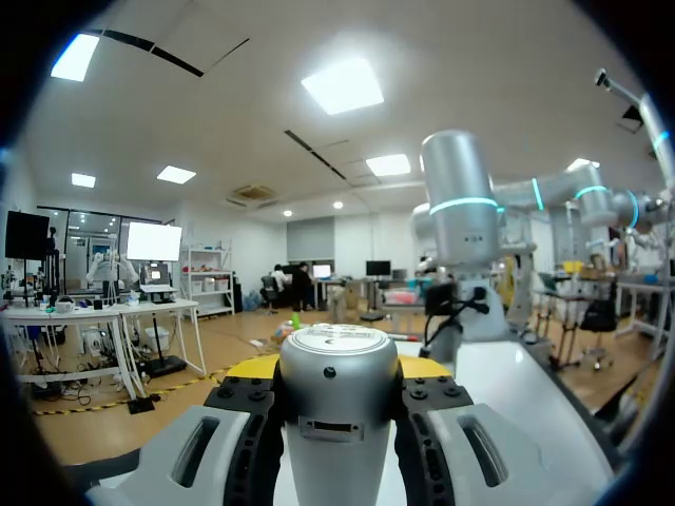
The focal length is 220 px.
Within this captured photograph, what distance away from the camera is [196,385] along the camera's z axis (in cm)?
144.6

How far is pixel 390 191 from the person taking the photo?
414.7 centimetres

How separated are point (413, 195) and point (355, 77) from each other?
128.31 inches

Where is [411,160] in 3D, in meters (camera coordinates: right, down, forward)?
(1.056, -1.521, 3.054)

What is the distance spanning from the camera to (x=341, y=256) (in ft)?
17.585

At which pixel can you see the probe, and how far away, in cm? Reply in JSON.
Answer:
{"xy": [338, 401], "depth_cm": 6.9}

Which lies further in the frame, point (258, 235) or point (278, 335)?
point (258, 235)

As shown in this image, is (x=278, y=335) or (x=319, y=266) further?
(x=319, y=266)

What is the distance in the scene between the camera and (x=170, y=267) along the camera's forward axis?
12.994 feet

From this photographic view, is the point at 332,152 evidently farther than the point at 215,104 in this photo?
Yes

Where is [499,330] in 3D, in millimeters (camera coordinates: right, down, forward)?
(197, 88, 220)

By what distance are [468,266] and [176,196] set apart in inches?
201.51

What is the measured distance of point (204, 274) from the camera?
13.724ft

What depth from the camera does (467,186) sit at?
0.776ft

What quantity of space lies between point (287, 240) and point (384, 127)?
4.277 meters

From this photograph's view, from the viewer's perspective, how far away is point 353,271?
5.253 m

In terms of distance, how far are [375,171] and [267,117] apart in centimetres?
199.3

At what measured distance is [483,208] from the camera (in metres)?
0.233
